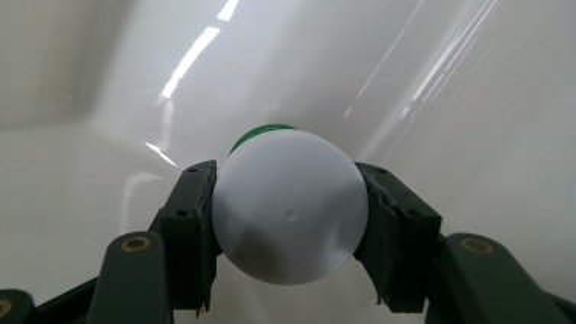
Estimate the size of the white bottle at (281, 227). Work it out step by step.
Actual span ≈ 4.2 cm
Edges: (262, 280), (316, 136)
Span in pixels = √((316 − 262)² + (280 − 136)²) = 154 px
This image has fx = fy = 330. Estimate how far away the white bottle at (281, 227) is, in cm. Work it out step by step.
Distance from the camera = focal length × actual span / span in pixels = 330 × 4.2 / 154 = 9.0 cm
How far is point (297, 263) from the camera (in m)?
0.091
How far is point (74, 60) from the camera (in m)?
0.155
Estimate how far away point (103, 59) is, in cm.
15.5
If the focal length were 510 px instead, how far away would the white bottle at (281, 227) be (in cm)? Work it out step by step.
Distance from the camera = focal length × actual span / span in pixels = 510 × 4.2 / 154 = 13.9 cm
